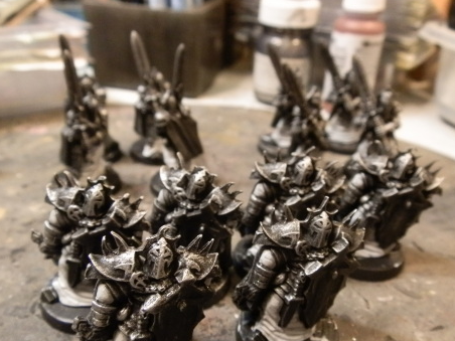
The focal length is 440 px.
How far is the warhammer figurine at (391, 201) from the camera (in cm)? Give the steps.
Edges: (376, 140), (376, 280)
Physical size ≈ 3.8 cm
Apparent size = 280 - 140 = 140 px
Depth = focal length · physical size / apparent size = 440 · 3.8 / 140 = 11.9 cm
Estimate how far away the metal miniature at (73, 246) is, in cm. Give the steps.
Edges: (128, 194), (51, 325)
Physical size ≈ 3.6 cm
Apparent size = √((128 - 51)² + (325 - 194)²) = 152 px
Depth = focal length · physical size / apparent size = 440 · 3.6 / 152 = 10.4 cm
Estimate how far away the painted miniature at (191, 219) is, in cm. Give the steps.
Edges: (152, 178), (229, 283)
Physical size ≈ 3.3 cm
Apparent size = √((229 - 152)² + (283 - 178)²) = 130 px
Depth = focal length · physical size / apparent size = 440 · 3.3 / 130 = 11.2 cm
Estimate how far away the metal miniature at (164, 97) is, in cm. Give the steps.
Edges: (137, 31), (139, 161)
Physical size ≈ 4.7 cm
Apparent size = √((139 - 137)² + (161 - 31)²) = 130 px
Depth = focal length · physical size / apparent size = 440 · 4.7 / 130 = 15.9 cm
